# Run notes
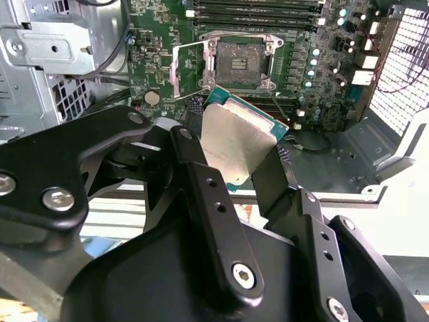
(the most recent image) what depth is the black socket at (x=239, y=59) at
Looks like 13.9 in.
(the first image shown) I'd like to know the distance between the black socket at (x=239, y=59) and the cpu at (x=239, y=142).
I'd say 9.4 in.
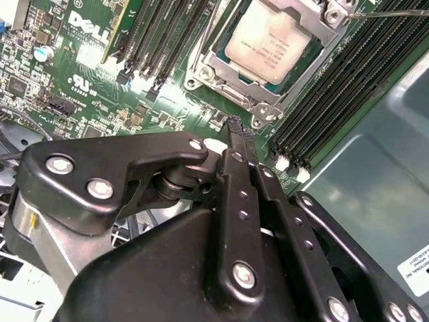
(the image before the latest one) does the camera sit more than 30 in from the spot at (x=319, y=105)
no
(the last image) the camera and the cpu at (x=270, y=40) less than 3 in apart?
no
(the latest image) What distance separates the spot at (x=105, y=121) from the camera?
The camera is 8.2 in from the spot at (x=105, y=121).
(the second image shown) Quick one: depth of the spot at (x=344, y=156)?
Depth: 8.2 in.
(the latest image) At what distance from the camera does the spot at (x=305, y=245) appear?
Its depth is about 3.3 in.
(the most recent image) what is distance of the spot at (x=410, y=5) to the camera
Somewhere near 6.5 in.
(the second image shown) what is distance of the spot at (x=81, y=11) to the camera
The spot at (x=81, y=11) sits about 6.7 in away.
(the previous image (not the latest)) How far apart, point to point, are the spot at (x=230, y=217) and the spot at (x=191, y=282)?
That's roughly 0.8 in.
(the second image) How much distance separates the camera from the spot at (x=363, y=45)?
Roughly 7.1 in.
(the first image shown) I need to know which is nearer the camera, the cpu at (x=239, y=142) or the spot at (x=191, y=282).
The spot at (x=191, y=282) is in front.
